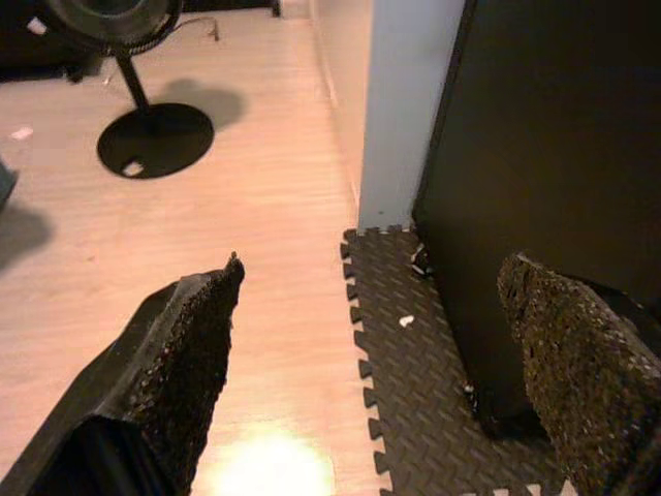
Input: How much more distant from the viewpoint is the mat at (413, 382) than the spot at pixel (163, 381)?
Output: Just about 28.9 in.
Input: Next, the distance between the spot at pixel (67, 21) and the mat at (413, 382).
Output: approx 41.8 in
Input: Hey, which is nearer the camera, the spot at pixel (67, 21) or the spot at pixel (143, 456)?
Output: The spot at pixel (143, 456) sits closer.
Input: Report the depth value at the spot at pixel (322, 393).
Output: Around 31.9 in.
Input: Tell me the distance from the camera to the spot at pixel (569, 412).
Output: Depth: 3.1 in.
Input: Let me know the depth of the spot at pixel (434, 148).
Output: Around 31.5 in.
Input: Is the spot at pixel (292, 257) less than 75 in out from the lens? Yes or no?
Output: yes
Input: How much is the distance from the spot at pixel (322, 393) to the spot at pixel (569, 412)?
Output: It comes to 30.7 in.
